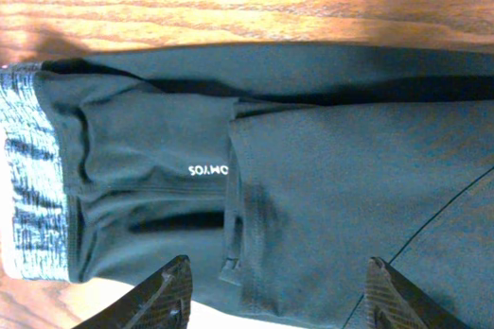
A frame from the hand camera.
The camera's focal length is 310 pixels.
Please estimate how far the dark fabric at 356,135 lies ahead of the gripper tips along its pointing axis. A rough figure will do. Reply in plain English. For the fingertips to be even with the dark fabric at 356,135, the arm must advance 12 centimetres.
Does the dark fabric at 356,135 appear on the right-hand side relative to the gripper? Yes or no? yes
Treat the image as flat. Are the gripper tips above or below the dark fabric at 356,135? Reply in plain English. In the image, the gripper tips are below the dark fabric at 356,135.
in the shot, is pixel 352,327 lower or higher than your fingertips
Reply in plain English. In the shot, pixel 352,327 appears lower than the fingertips.
